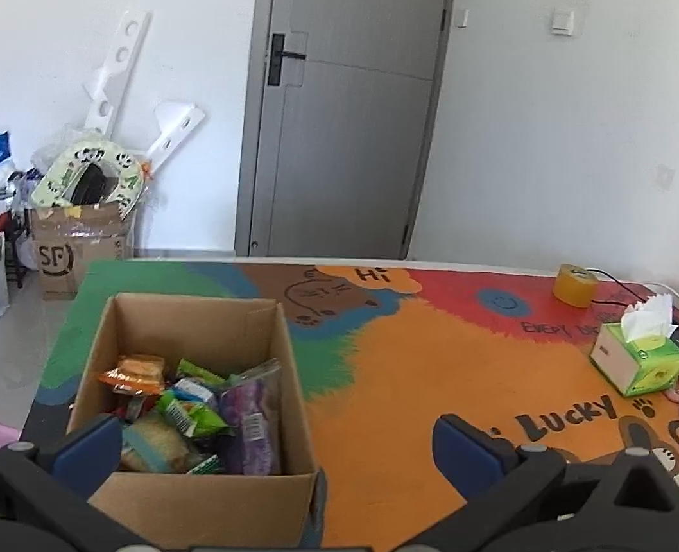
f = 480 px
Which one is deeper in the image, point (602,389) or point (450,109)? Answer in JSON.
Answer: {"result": "point (450,109)"}
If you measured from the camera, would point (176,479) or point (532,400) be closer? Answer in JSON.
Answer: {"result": "point (176,479)"}
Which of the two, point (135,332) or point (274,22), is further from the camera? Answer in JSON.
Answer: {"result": "point (274,22)"}
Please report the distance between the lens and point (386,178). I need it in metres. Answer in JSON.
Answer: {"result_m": 2.236}
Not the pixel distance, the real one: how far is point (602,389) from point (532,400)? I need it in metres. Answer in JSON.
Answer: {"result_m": 0.133}
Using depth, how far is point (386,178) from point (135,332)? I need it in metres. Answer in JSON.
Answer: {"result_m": 1.945}
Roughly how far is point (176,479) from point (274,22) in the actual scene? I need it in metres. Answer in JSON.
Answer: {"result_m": 1.944}
